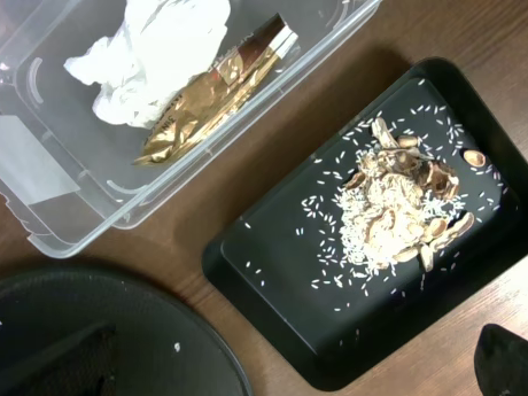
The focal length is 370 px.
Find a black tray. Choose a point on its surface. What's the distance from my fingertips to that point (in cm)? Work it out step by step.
Where the fingertips would meet: pixel (295, 342), depth ≈ 9.5 cm
Black tray: pixel (334, 327), depth ≈ 38.2 cm
Forward = object depth − fingertip depth = 38.2 − 9.5 = 28.7 cm
Right of the fingertips ≈ 3.9 cm
Down from the fingertips ≈ 9.1 cm
Distance = √(forward² + right² + down²) = √(28.7² + 3.9² + 9.1²) = 30.4 cm
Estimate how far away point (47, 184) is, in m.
0.30
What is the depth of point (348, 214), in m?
0.35
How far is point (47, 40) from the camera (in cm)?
33.2
